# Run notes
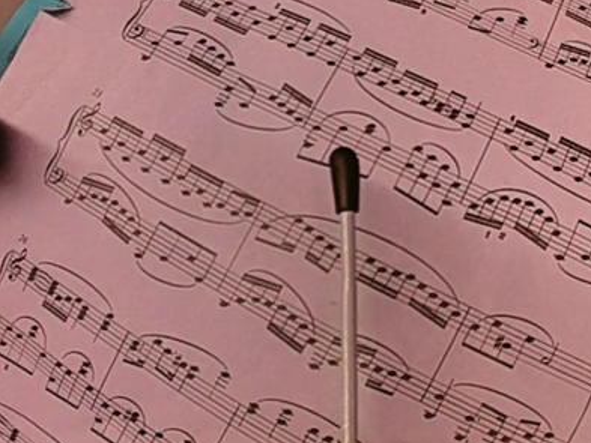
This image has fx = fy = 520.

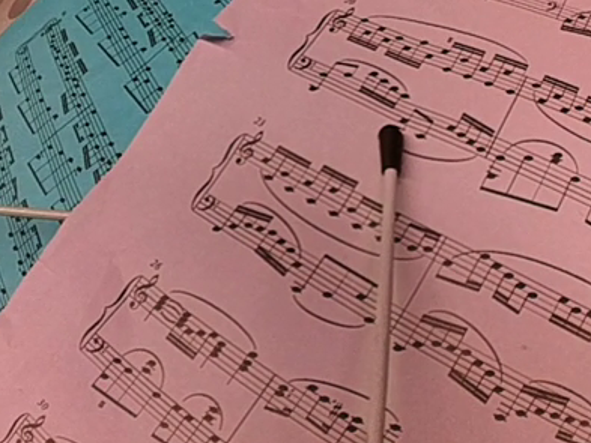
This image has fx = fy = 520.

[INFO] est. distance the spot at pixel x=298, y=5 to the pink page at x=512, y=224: 9.0 cm
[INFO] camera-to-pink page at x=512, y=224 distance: 10.3 cm
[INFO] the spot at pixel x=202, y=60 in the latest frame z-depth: 14.8 cm
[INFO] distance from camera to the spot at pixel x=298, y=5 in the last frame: 14.5 cm
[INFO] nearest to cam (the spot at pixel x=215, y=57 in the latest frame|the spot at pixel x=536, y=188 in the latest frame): the spot at pixel x=536, y=188 in the latest frame
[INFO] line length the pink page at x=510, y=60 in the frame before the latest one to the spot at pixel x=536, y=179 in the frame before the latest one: 3.2 cm
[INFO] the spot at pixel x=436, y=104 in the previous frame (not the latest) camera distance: 12.3 cm
